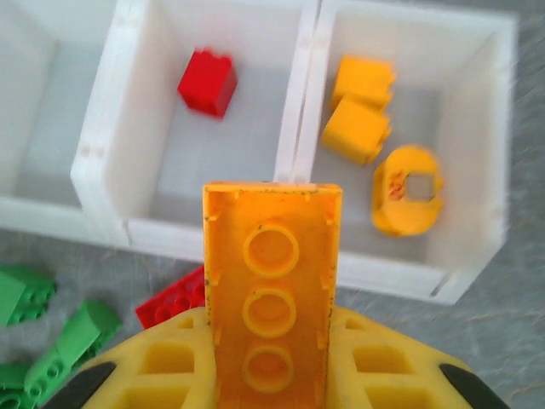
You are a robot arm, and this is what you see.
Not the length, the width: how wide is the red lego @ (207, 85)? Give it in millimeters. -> 40 mm
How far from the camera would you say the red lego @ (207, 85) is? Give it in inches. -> 9.9 in
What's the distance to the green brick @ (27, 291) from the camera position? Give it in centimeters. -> 23.7 cm
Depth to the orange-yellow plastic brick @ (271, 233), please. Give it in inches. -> 3.0 in
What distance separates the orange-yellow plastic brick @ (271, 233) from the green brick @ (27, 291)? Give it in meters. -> 0.247 m
